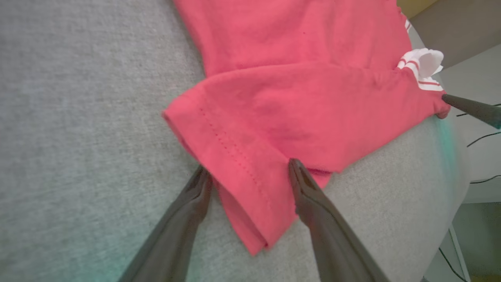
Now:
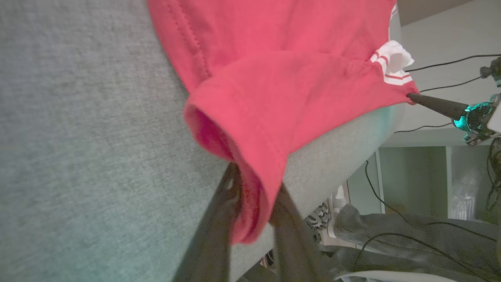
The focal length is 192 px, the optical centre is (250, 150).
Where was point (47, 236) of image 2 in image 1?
out of view
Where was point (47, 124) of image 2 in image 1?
out of view
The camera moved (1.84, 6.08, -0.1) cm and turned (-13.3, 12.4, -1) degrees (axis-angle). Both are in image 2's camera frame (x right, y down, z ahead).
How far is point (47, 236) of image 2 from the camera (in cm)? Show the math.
Same point in image 1: out of view, so can't triangulate
Depth: about 7.8 cm
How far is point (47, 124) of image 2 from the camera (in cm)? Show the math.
Same point in image 1: out of view, so can't triangulate
Depth: about 7.7 cm
